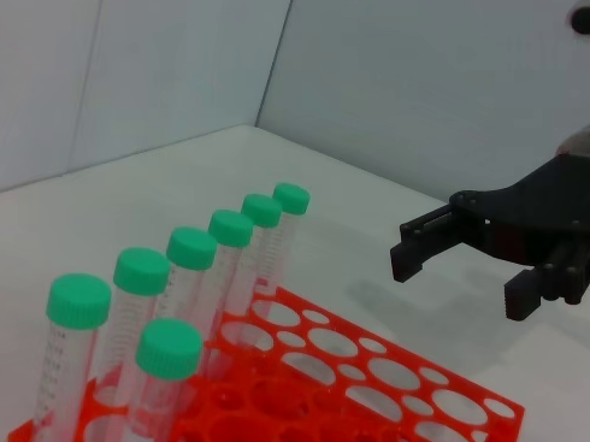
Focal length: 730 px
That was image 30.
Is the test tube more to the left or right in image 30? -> left
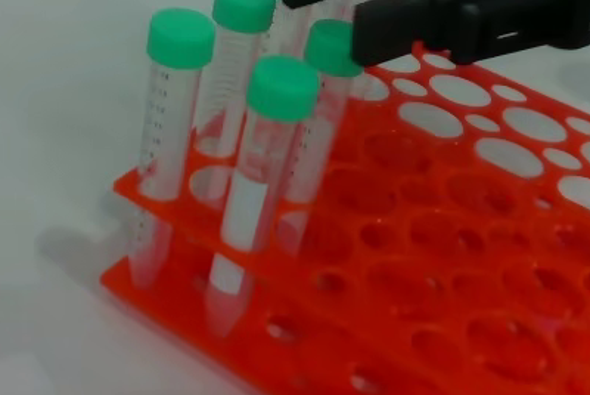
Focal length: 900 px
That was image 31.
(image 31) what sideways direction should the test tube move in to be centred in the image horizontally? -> right
